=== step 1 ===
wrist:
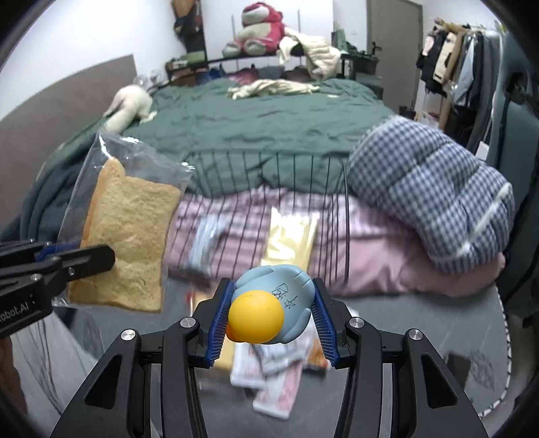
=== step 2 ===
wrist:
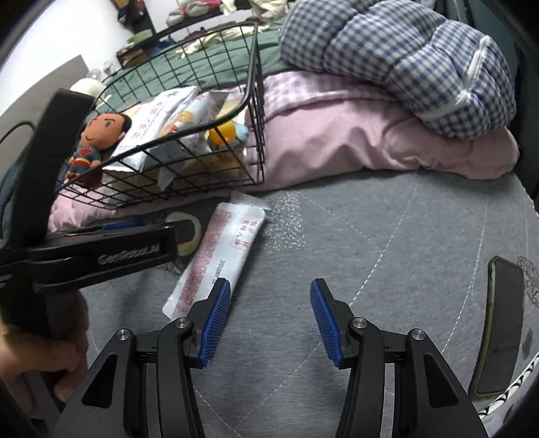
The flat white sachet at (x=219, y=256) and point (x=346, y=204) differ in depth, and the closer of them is the flat white sachet at (x=219, y=256).
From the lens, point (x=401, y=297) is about 16 centimeters away.
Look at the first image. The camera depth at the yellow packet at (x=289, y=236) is 36 centimeters.
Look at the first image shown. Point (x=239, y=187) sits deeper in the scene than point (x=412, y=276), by 13 centimeters.
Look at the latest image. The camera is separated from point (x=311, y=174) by 22 centimeters.
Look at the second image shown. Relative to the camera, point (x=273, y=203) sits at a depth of 23 centimeters.
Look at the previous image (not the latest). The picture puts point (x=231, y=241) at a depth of 38 centimeters.
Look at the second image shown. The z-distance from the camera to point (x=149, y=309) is 19 centimeters.
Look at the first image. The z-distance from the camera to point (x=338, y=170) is 42 centimeters.
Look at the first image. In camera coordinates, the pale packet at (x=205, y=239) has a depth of 35 centimeters.
